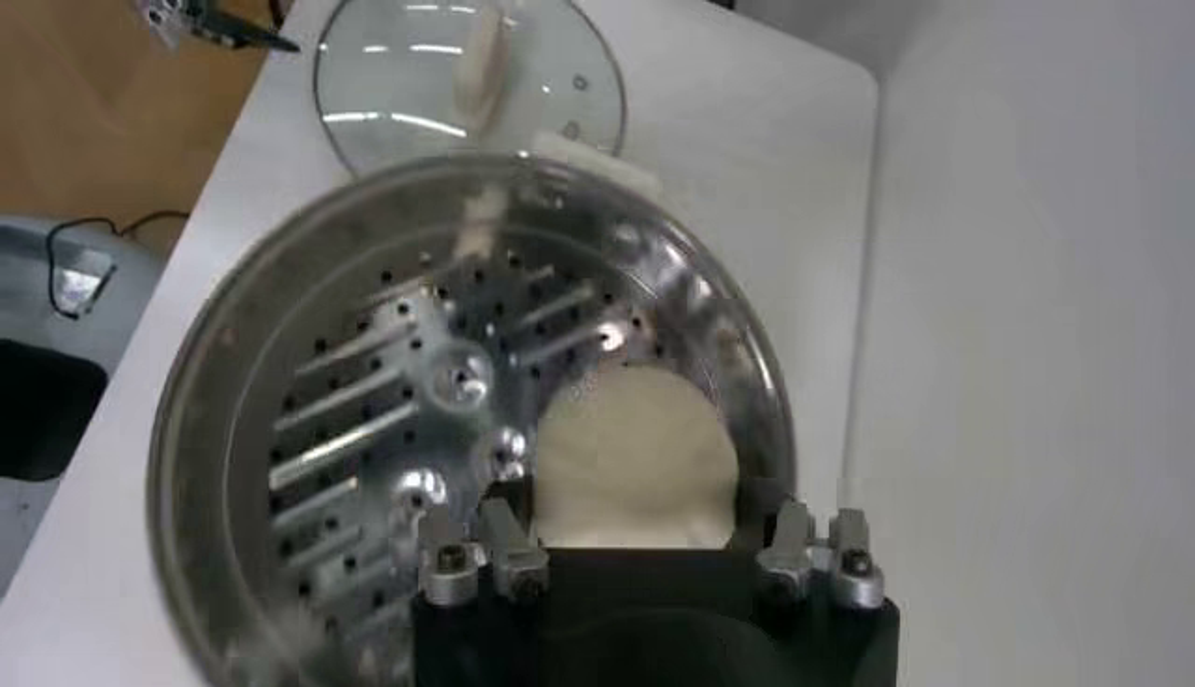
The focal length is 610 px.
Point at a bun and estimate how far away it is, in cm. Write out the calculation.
Location: (630, 462)
Endpoints: (538, 455), (736, 455)
Size in pixels = 736 - 538 = 198 px
Actual size ≈ 7.3 cm
Distance = focal length * actual size / size in pixels = 610 * 7.3 / 198 = 22.5 cm
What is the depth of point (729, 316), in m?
0.330
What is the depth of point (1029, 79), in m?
0.489
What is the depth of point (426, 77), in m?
0.564
